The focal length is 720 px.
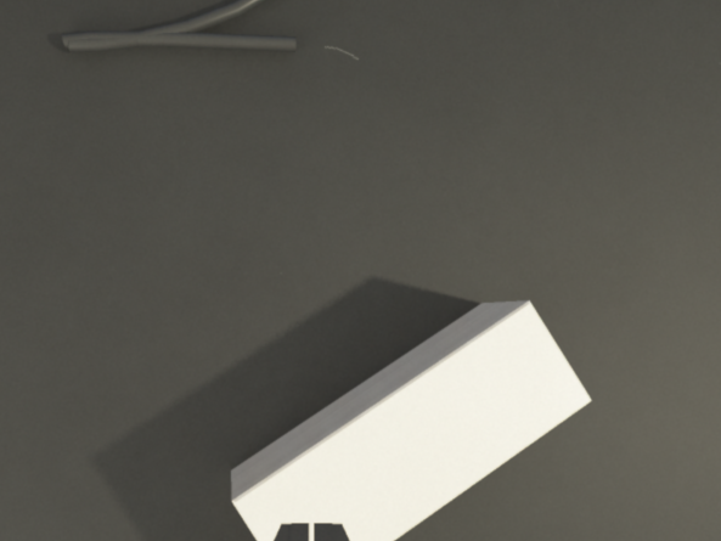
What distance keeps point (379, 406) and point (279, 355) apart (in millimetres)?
49

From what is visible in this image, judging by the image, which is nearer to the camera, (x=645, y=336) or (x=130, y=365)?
(x=130, y=365)

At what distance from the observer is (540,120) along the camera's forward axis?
0.258m

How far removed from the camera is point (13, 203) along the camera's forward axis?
8.78 inches

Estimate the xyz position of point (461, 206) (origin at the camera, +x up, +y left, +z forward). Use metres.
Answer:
(0.022, -0.035, 0.250)

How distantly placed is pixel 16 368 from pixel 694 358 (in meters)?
0.231

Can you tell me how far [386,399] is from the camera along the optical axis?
7.89 inches

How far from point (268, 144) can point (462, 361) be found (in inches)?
3.82

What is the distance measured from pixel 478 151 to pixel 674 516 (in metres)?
0.145

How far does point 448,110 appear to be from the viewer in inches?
9.91

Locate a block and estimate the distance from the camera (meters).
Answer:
(413, 432), 0.201 meters

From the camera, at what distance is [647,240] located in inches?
10.32

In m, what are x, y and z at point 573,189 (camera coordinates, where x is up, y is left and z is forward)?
(0.029, -0.075, 0.258)

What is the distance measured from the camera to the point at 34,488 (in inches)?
8.62

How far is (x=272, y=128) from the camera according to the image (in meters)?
0.240

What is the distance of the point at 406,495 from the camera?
0.199 m
